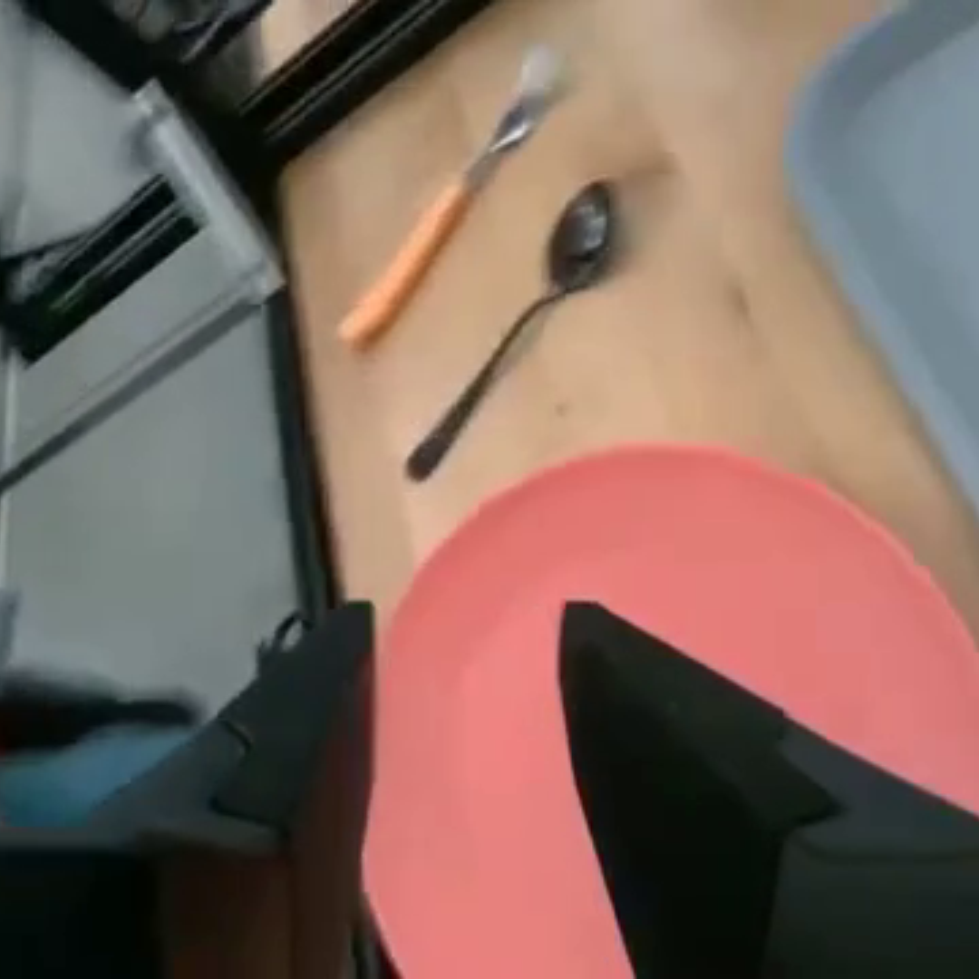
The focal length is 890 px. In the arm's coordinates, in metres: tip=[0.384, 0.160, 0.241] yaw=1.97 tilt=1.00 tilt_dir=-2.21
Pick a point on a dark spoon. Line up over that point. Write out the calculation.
Dark spoon: at (583, 240)
Where the gripper would land: (895, 812)
Offset right in the picture: about -0.077 m
Offset up in the picture: about 0.270 m
Picture right, in the arm's axes = (cos(yaw), sin(yaw)) = (cos(1.97), sin(1.97)) = (-0.389, 0.921)
Picture up, in the arm's axes = (-sin(yaw), cos(yaw)) = (-0.921, -0.389)
Move = offset right * picture right + offset up * picture up = -0.077 * (-0.389, 0.921) + 0.270 * (-0.921, -0.389) = (-0.219, -0.176) m
Target = tip + move = (0.384, 0.160) + (-0.219, -0.176) = (0.165, -0.016) m
Length of the move = sqrt((-0.219)^2 + (-0.176)^2) = 0.281 m
Already lined up (within 0.02 m)? 0.281 >= 0.02, so no
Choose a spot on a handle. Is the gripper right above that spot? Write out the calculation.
Handle: at (382, 303)
Where the gripper would land: (895, 812)
Offset right in the picture: about -0.202 m
Offset up in the picture: about 0.290 m
Picture right, in the arm's axes = (cos(yaw), sin(yaw)) = (cos(1.97), sin(1.97)) = (-0.389, 0.921)
Picture up, in the arm's axes = (-sin(yaw), cos(yaw)) = (-0.921, -0.389)
Move = offset right * picture right + offset up * picture up = -0.202 * (-0.389, 0.921) + 0.290 * (-0.921, -0.389) = (-0.189, -0.299) m
Target = tip + move = (0.384, 0.160) + (-0.189, -0.299) = (0.195, -0.139) m
Length of the move = sqrt((-0.189)^2 + (-0.299)^2) = 0.354 m
Lined up (within 0.02 m)? 0.354 >= 0.02, so no
